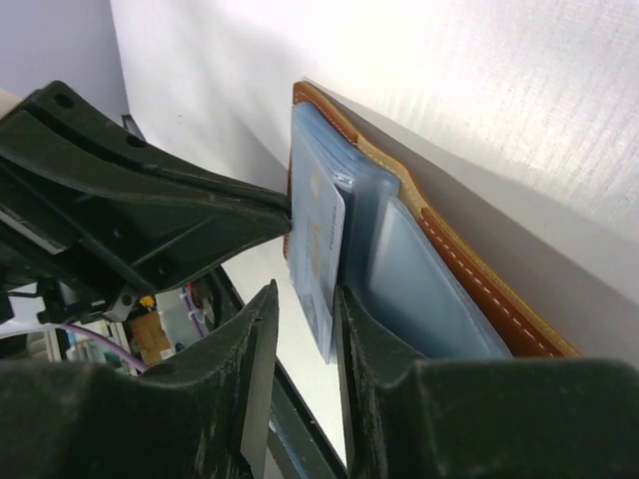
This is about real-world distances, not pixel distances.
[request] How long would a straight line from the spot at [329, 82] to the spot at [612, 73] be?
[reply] Roughly 10.1 centimetres.
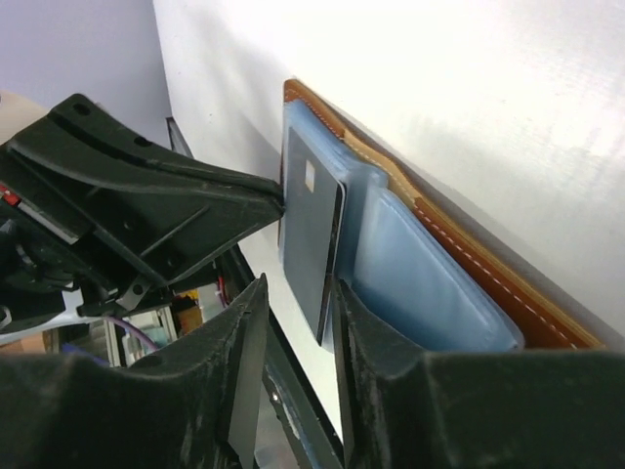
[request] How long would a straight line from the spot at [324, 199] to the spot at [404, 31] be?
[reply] Roughly 6.2 centimetres.
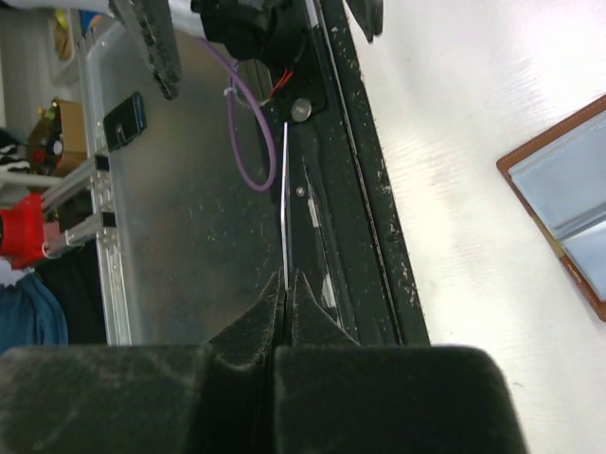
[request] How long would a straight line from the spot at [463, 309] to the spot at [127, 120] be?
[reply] Roughly 63.9 centimetres.
